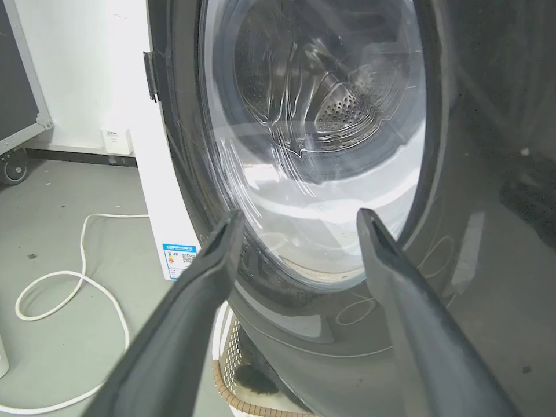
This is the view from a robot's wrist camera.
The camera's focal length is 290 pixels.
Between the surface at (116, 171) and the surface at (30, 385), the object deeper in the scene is the surface at (116, 171).
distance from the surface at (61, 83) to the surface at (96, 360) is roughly 0.926 m
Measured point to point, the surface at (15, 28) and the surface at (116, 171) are 0.521 m apart.
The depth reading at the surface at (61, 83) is 0.994 m.
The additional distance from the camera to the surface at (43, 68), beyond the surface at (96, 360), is 0.418 m.
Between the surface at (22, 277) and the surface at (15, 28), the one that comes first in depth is the surface at (22, 277).
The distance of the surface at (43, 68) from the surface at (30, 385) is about 0.966 m.
